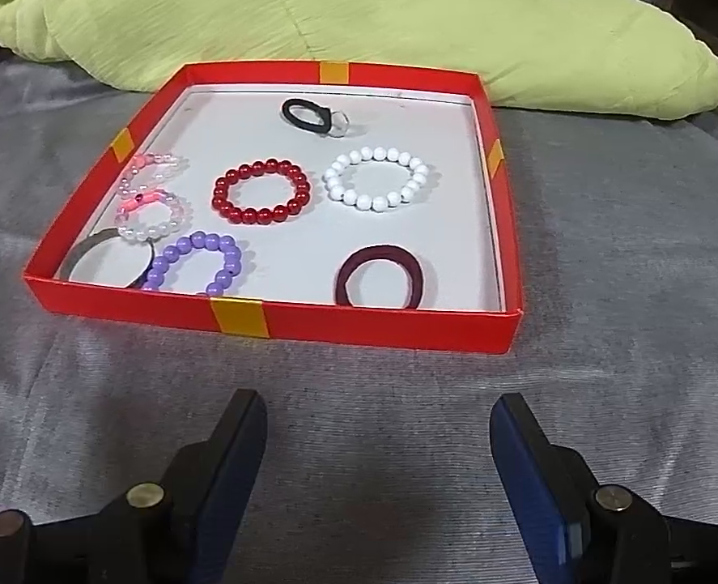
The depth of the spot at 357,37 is 39.7 cm.
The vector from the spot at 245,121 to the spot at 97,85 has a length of 23.2 cm.
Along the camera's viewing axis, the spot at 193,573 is 6.6 cm out.
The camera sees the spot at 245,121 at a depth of 37.4 cm.
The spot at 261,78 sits 40.6 cm from the camera.
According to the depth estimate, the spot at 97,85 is 45.8 cm from the camera.
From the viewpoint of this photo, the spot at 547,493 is 7.9 cm away.
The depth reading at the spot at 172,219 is 29.3 cm.
